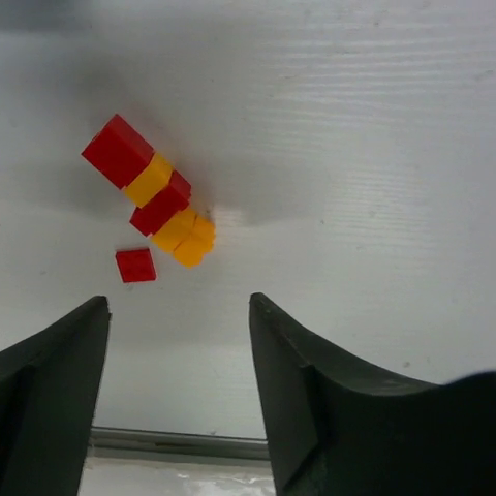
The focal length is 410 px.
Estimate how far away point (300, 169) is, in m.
0.161
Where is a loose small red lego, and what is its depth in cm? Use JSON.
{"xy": [135, 264], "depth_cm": 18.9}
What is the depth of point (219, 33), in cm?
13.7
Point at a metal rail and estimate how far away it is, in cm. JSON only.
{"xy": [171, 442], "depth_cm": 26.7}
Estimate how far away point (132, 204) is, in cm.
17.5
